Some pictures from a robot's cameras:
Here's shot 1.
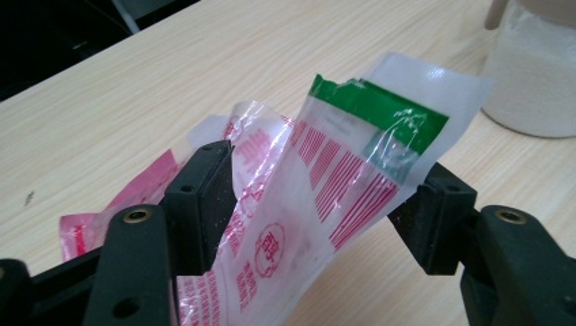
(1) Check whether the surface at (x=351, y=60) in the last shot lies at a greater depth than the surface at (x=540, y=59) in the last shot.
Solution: yes
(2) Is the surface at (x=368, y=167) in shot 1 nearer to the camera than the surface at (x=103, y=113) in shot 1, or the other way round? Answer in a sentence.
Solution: The surface at (x=368, y=167) in shot 1 is closer.
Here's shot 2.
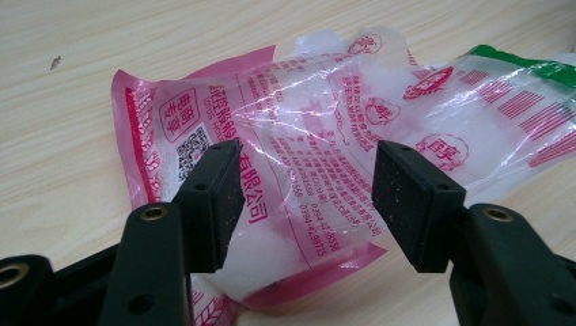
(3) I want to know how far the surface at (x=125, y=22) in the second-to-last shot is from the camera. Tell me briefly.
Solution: Depth: 1404mm.
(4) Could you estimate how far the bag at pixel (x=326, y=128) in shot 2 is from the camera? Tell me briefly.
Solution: 145mm from the camera.
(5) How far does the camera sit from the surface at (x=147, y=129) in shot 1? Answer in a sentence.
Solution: The surface at (x=147, y=129) in shot 1 sits about 285mm away.
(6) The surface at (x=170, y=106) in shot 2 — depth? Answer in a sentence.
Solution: It's about 156mm away.
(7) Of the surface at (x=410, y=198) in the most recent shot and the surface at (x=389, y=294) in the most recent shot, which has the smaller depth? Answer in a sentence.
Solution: The surface at (x=410, y=198) in the most recent shot is in front.
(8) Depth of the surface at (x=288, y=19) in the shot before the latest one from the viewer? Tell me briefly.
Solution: Around 362mm.
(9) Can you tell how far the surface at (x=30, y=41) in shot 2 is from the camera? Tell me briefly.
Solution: About 238mm.
